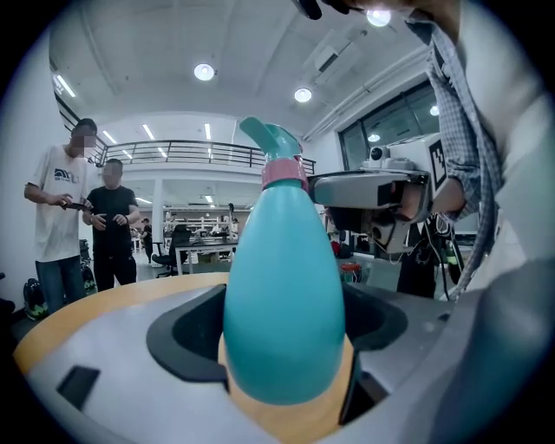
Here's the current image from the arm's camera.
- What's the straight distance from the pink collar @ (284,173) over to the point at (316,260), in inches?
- 2.4 in or so.
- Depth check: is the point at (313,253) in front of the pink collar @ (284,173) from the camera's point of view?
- Yes.
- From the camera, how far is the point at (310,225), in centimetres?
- It's roughly 7.0 cm from the lens.
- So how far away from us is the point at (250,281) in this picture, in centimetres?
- I'd estimate 6.1 cm.
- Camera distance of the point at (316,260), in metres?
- It's 0.063 m away.
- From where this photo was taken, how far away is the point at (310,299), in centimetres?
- About 5.4 cm.
